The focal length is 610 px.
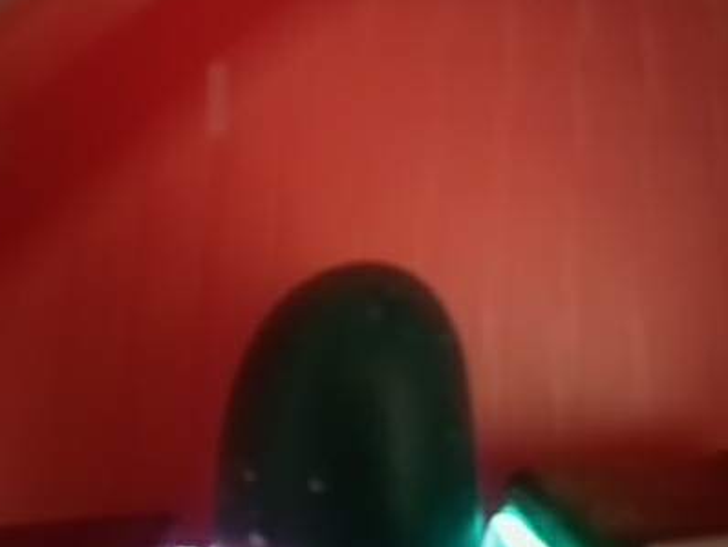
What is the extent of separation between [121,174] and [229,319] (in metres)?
0.026

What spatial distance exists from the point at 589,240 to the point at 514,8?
0.035 metres

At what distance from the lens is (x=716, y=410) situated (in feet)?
0.254

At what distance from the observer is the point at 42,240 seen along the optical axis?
3.29 inches

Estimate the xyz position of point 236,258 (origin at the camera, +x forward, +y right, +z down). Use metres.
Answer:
(0.082, -0.017, -0.002)

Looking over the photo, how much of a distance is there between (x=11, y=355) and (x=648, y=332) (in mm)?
87

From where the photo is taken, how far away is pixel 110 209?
0.084 metres

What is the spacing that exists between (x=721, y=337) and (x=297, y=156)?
6.2 cm

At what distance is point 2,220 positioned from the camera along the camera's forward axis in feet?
0.277

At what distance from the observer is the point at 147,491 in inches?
3.02

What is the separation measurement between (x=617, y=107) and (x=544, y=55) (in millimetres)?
12

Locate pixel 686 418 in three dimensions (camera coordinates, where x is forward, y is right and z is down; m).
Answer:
(0.077, 0.043, 0.019)

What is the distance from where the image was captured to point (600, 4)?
0.288 ft

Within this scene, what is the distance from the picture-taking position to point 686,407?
0.077 meters

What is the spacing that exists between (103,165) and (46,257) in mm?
15

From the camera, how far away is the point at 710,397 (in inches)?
3.06

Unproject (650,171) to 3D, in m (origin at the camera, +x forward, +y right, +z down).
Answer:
(0.083, 0.039, -0.014)

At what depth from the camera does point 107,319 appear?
0.081 meters
